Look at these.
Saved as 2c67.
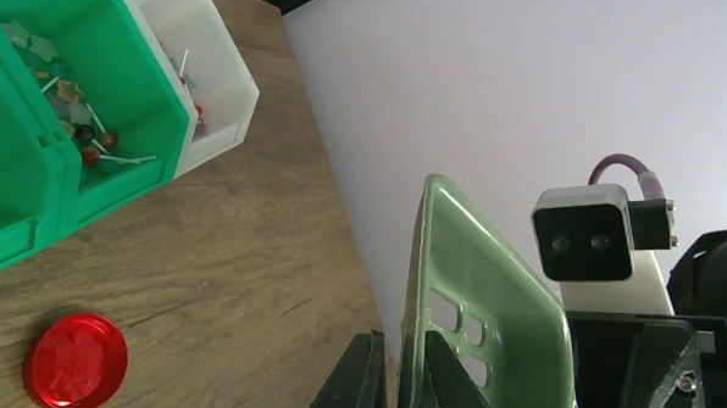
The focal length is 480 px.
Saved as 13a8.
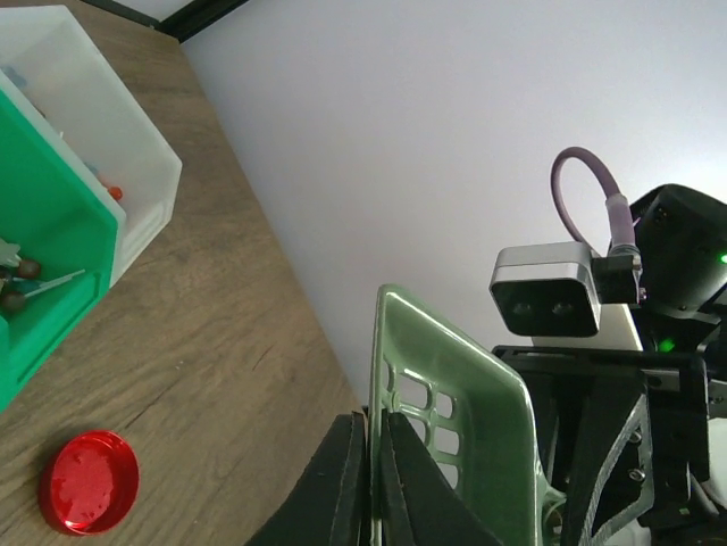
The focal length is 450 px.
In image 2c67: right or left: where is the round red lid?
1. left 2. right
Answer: 1
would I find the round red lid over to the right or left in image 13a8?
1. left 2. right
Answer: 1
